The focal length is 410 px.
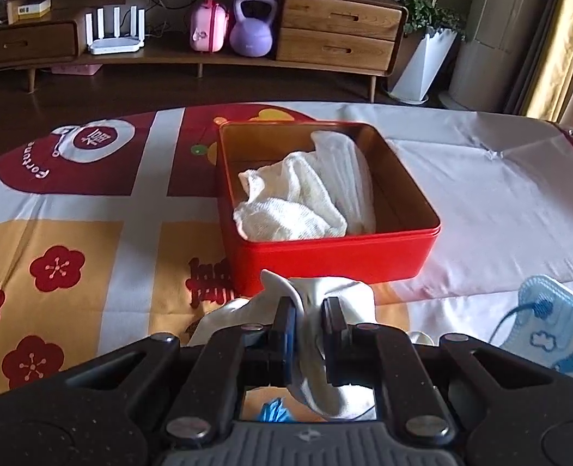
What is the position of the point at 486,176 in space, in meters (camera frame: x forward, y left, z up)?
(0.529, -0.284, 0.078)

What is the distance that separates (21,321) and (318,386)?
0.279m

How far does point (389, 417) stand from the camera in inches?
2.50

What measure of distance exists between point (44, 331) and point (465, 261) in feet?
1.333

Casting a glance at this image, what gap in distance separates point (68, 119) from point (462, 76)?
1788 millimetres

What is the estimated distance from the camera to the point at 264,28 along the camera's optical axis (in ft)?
4.913

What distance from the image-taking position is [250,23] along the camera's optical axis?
1485 mm

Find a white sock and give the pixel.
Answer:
(357, 301)

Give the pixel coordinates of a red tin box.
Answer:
(338, 258)

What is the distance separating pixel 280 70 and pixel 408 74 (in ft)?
2.015

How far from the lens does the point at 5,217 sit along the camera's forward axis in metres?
0.358

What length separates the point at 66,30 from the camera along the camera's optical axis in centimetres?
132.4

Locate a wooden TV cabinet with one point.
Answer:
(204, 28)

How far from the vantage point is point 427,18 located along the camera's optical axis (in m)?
1.503

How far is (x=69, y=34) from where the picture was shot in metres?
1.341

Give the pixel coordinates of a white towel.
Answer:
(294, 194)

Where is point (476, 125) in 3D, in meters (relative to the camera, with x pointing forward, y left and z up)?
(0.646, -0.334, 0.188)

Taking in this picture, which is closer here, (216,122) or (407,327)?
(407,327)

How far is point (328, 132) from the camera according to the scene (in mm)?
434

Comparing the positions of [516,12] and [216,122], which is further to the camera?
[516,12]

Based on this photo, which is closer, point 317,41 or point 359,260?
point 359,260
